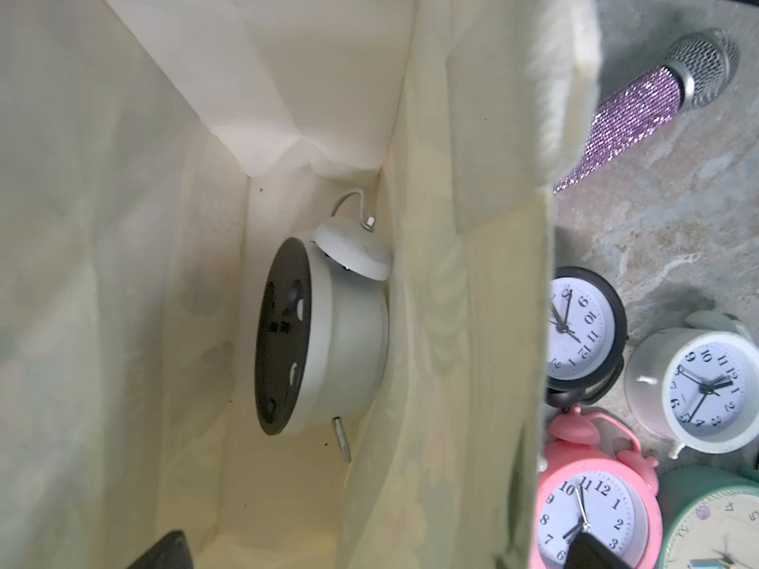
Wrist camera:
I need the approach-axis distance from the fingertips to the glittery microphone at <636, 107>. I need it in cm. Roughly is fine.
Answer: 26cm
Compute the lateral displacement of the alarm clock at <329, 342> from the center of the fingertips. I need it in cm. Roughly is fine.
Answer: left 3cm
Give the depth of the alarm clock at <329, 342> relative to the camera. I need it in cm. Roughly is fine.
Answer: 21cm
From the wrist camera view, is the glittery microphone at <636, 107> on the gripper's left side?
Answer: no
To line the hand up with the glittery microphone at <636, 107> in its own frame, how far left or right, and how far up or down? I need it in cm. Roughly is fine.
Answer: right 19cm / up 9cm
